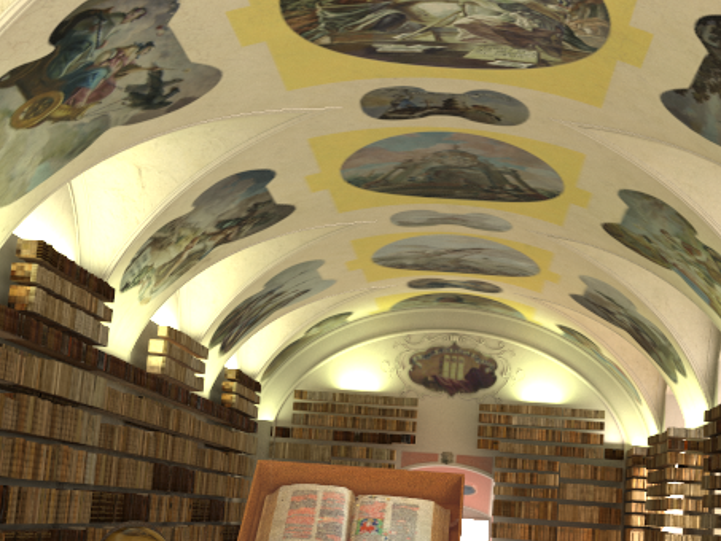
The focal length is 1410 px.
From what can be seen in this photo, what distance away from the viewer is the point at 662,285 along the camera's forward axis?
28177 millimetres

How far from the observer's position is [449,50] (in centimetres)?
1775

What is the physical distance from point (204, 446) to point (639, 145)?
16.7m

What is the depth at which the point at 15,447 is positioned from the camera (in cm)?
1771

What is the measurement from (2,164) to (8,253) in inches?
106

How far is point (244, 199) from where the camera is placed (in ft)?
77.5

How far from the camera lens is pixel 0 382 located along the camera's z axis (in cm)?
1767

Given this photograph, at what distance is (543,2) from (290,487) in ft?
28.8

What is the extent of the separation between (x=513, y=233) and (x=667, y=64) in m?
12.2

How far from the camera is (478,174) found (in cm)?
2398

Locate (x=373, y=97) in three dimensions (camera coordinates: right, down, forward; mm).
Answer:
(183, -2435, 19834)

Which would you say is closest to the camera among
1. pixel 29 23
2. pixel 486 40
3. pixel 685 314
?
pixel 29 23

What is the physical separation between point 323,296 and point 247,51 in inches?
694

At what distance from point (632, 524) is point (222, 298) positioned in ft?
43.1

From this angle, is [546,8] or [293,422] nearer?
[546,8]

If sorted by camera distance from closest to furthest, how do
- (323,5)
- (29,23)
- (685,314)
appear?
1. (29,23)
2. (323,5)
3. (685,314)

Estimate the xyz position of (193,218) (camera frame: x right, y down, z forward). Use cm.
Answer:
(-272, -85, 2314)

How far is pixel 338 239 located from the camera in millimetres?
28911

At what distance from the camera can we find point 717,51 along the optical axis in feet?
49.4

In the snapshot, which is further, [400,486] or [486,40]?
[486,40]

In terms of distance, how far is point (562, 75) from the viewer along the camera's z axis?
17.9 meters

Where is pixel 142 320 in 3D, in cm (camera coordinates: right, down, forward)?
(-386, 88, 2524)

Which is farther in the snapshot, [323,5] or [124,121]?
[124,121]
